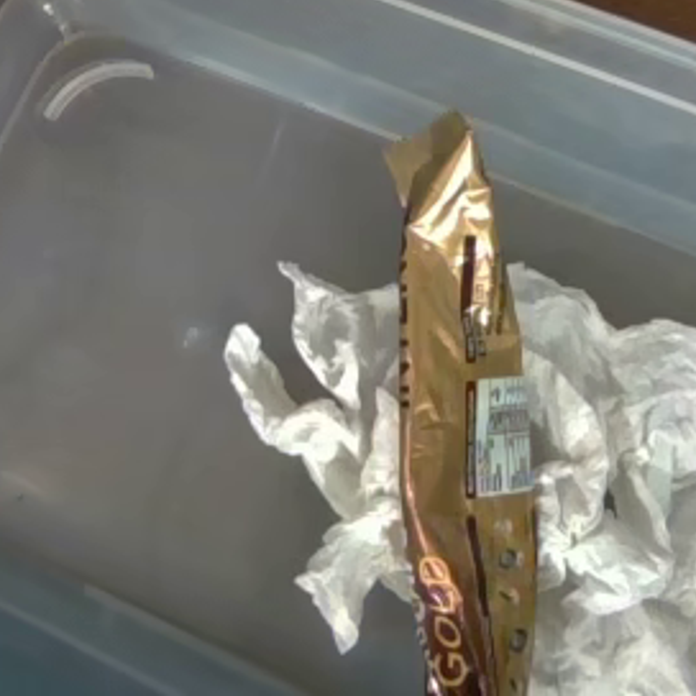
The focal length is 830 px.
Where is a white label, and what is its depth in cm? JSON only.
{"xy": [505, 477], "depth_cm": 21.4}
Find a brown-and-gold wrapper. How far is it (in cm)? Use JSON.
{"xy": [464, 403], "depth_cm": 21.1}
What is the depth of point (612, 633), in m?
0.220
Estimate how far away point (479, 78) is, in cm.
21.6
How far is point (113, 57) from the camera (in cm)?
28.1
